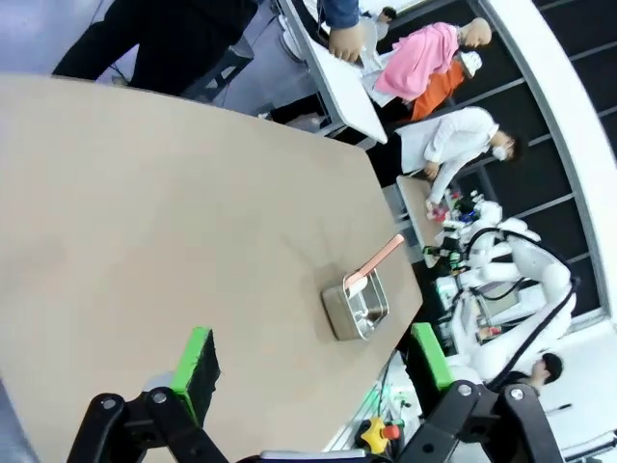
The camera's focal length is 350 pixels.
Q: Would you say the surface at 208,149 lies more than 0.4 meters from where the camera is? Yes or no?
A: Yes.
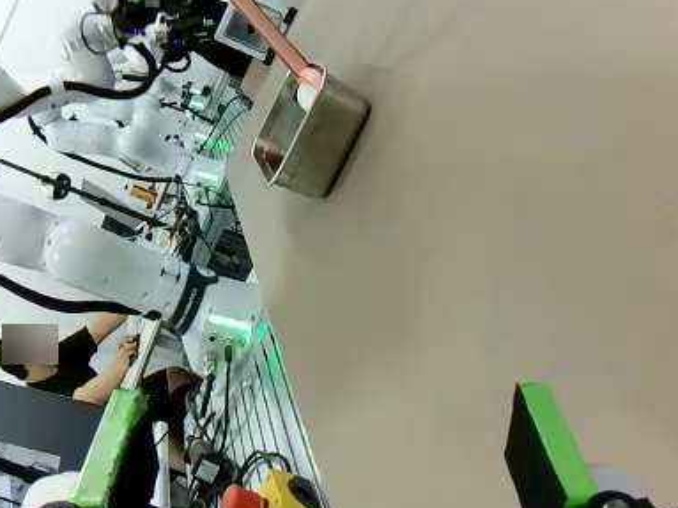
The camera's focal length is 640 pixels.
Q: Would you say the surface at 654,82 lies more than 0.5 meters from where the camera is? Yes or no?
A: No.
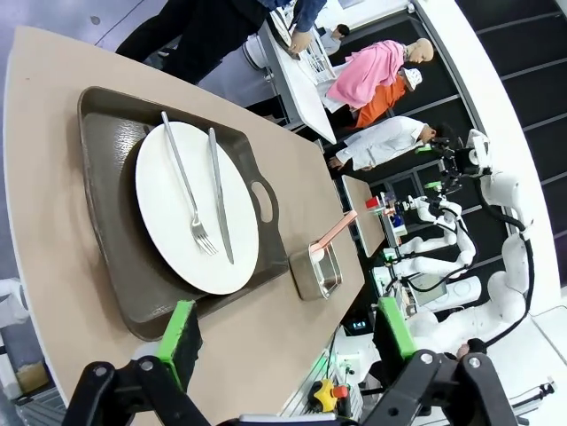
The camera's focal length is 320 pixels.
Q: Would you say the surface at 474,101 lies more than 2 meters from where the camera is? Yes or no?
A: Yes.
